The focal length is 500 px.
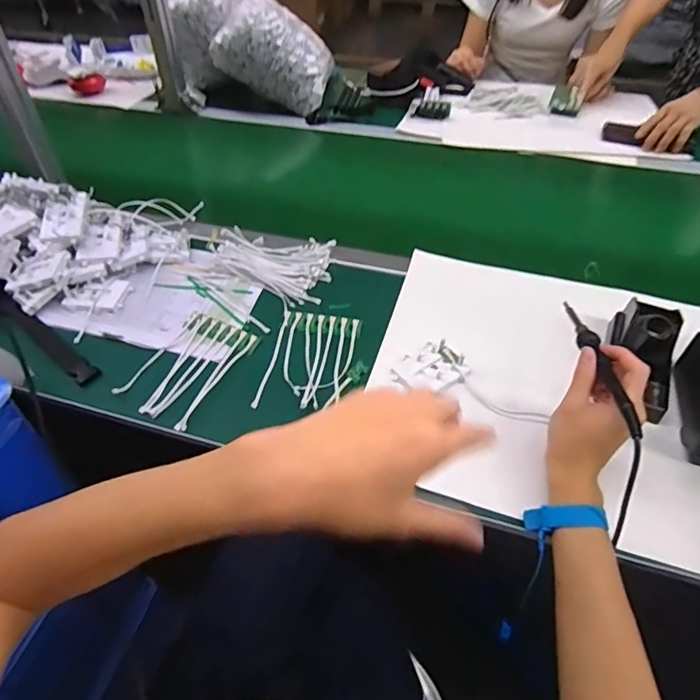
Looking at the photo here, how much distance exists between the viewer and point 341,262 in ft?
2.55

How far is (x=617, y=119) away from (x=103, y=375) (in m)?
1.12

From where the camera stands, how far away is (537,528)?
0.50m

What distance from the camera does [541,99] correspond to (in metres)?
1.13

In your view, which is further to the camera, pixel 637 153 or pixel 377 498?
pixel 637 153

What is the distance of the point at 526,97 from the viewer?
1.15 m

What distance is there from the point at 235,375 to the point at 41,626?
0.36 metres

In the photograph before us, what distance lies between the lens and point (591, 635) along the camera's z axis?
0.44 meters

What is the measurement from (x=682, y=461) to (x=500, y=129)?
771 millimetres

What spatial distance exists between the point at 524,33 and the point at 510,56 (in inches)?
2.58

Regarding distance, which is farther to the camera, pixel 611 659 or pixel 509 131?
pixel 509 131

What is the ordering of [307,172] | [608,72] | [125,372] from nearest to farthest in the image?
1. [125,372]
2. [608,72]
3. [307,172]

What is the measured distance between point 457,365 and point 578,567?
247 millimetres

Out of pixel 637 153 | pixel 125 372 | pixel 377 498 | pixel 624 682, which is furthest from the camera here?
pixel 637 153

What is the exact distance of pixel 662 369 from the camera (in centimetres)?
62.7

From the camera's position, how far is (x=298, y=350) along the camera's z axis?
2.166 feet

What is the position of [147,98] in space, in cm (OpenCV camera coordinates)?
(-49.5, -61.5, 118.2)

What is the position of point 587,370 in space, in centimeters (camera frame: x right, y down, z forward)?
(23.0, 1.9, 50.6)

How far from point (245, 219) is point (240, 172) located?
0.415 ft

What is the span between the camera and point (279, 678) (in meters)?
0.53

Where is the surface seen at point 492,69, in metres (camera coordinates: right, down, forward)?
(0.400, -0.797, 1.425)

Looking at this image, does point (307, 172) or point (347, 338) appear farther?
point (307, 172)

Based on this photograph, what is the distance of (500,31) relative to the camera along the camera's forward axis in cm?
132.4
